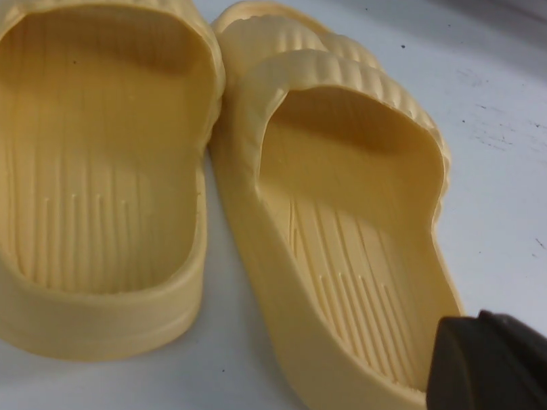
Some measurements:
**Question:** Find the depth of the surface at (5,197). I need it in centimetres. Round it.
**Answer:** around 21cm

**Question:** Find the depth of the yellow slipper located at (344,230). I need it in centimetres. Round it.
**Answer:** around 27cm

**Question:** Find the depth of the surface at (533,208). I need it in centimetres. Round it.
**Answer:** around 37cm

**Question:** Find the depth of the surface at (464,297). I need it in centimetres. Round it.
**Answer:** around 29cm

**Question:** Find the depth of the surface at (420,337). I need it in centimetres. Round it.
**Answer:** around 24cm

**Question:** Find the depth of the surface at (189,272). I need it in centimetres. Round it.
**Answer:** around 20cm

